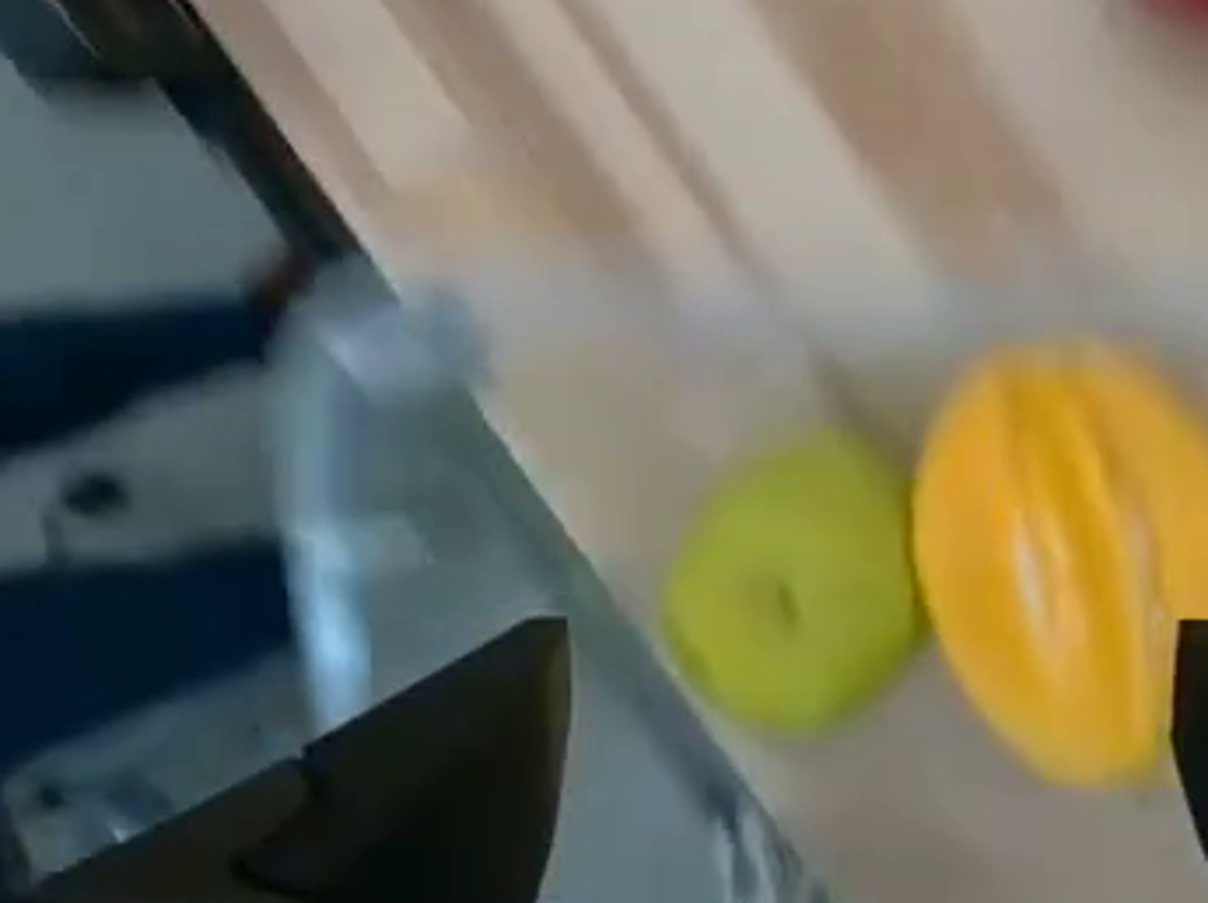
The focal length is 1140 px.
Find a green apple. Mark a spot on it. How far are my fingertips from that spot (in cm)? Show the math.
Where the fingertips would meet: at (876, 665), depth ≈ 10.9 cm
Green apple: at (796, 579), depth ≈ 26.1 cm
Ahead = object depth - fingertip depth = 26.1 - 10.9 = 15.2 cm
Right of the fingertips ≈ -0.4 cm
Down from the fingertips ≈ 0.6 cm
Straight-line distance = sqrt(ahead^2 + right^2 + down^2) = sqrt(15.2^2 + (-0.4)^2 + 0.6^2) = 15.2 cm
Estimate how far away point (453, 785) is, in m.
0.076
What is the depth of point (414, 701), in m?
0.084
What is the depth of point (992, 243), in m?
0.295
